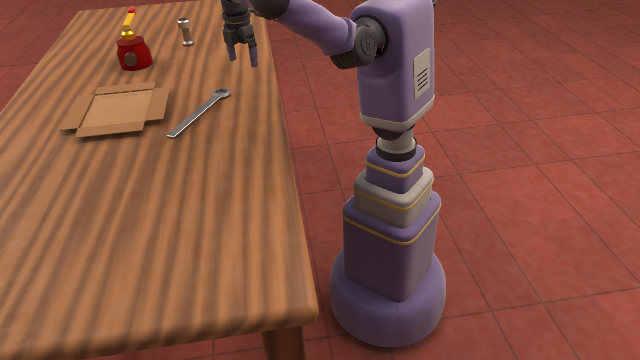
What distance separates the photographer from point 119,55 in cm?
159.4

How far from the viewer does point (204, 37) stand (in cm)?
183.6

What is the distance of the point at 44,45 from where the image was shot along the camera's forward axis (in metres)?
4.156

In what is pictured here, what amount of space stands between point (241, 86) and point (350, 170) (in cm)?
114.9

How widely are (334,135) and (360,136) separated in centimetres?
15.5

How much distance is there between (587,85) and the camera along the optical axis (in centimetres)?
318.3

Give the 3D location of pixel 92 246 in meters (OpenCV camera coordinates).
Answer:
(-0.460, 0.134, 0.951)

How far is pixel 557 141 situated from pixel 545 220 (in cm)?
71.4

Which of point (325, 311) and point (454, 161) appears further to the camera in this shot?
point (454, 161)

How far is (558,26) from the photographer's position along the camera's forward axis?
4.037m

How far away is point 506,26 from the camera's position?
4.084 meters

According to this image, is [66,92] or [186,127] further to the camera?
[66,92]

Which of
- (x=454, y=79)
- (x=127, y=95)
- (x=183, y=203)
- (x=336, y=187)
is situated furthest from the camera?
(x=454, y=79)

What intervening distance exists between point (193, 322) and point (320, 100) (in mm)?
2497

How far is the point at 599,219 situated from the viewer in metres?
2.164

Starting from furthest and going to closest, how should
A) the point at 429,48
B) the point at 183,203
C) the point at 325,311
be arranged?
the point at 325,311, the point at 429,48, the point at 183,203

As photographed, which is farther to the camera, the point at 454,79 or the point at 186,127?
the point at 454,79

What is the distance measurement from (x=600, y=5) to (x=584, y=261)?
3484 mm

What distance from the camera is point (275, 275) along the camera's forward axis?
0.873m

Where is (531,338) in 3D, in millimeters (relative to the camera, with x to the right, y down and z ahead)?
(762, 571, 1697)

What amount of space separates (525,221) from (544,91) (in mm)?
1360

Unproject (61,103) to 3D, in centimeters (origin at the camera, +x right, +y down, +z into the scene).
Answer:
(-79.4, -23.5, 144.6)

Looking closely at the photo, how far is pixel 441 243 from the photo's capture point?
208.4 centimetres
